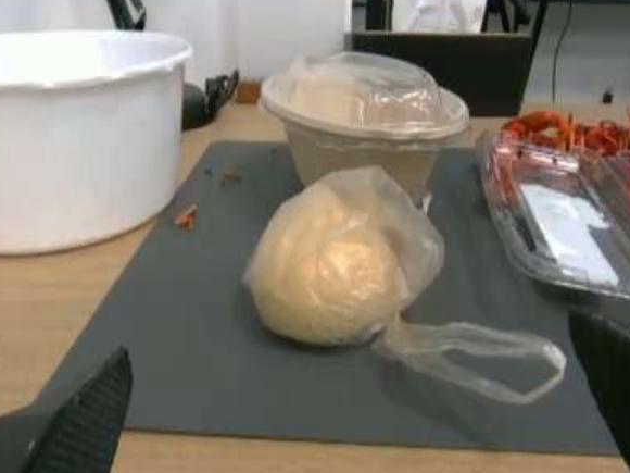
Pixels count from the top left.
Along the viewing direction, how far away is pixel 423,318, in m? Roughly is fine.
Estimated at 0.29 m.
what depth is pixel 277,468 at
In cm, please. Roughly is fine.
Close to 21 cm.
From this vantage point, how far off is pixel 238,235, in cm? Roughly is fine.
Somewhere near 39 cm.
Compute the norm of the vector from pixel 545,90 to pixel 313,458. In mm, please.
I'd say 2890 mm.
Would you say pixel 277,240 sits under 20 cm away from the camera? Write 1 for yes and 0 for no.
0
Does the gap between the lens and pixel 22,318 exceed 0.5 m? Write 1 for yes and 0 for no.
0
